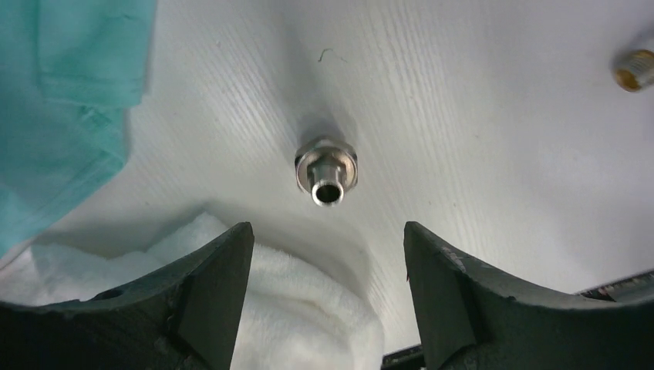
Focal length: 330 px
Q1. In the left-right direction, how far is the white towel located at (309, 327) from the fingers (millimetres)?
A1. left: 14 millimetres

Q2. Along the tool's pointing axis, how far past the tip is the silver fitting located at (325, 157) (millimetres)?
A2. about 58 millimetres

Q3. aligned with the silver fitting located at (325, 157) within 30 millimetres?
A3. yep

